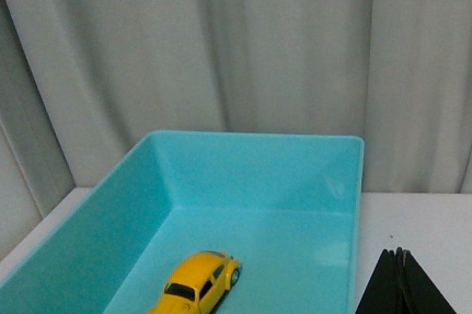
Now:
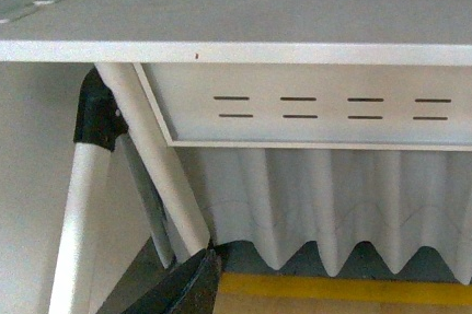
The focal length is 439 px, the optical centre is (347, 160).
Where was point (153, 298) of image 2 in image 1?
on the gripper
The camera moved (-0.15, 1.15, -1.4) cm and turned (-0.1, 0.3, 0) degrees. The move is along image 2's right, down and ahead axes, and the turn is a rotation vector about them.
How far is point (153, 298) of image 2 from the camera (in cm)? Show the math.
Same point in image 1: it moves with the camera, so can't triangulate
Depth ≈ 8.1 cm
